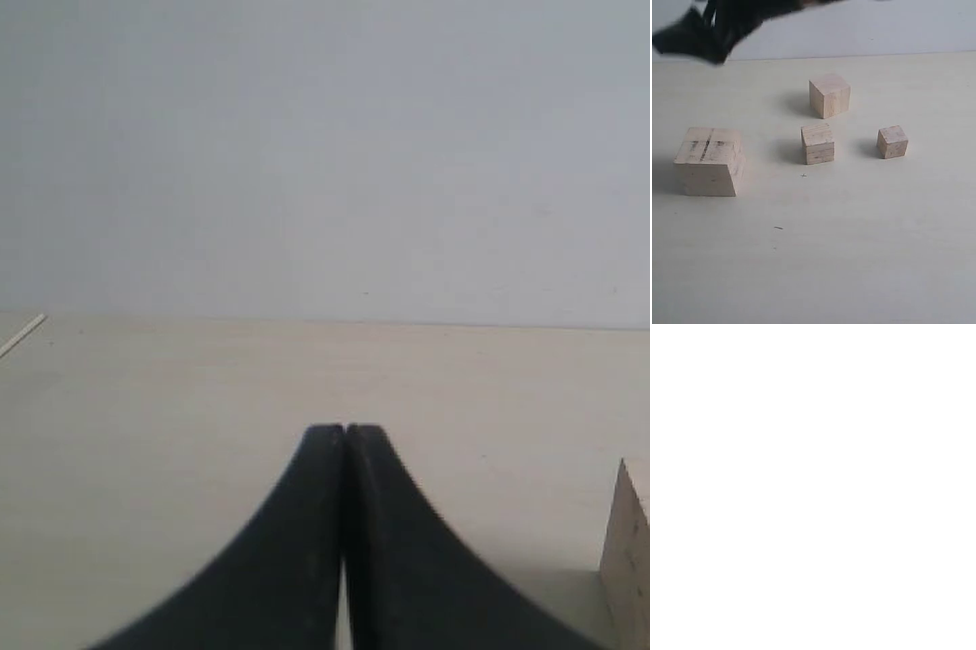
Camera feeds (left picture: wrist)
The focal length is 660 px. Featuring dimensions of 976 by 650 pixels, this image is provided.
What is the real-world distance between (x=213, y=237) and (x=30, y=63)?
0.749 feet

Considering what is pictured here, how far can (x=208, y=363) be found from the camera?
2.060 ft

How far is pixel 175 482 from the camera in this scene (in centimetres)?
47.1

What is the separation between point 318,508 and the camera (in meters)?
0.088

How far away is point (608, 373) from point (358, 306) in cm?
25.0

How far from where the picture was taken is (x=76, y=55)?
2.012 ft

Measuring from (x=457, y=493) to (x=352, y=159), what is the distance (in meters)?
0.333

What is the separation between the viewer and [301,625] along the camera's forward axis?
6.3 centimetres

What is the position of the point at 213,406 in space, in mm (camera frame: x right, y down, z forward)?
(-92, 67, 558)

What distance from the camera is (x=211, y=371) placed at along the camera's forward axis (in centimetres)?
61.5

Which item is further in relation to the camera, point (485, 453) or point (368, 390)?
point (368, 390)

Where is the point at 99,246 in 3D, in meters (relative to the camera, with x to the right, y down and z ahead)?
(-0.233, -0.081, 0.697)

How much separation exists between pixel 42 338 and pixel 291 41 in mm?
379

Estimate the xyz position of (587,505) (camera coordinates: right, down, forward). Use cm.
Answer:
(17.0, 11.6, 43.4)

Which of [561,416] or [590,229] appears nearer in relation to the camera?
[561,416]

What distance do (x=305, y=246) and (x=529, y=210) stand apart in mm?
224

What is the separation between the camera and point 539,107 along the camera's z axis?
0.593 meters

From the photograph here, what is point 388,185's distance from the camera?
64.0cm

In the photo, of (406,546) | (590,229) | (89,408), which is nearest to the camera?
(406,546)

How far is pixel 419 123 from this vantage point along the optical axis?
610 mm

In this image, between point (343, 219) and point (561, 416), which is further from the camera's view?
point (343, 219)

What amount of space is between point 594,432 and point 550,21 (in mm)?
346

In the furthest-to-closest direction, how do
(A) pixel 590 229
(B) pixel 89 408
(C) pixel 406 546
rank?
1. (A) pixel 590 229
2. (B) pixel 89 408
3. (C) pixel 406 546
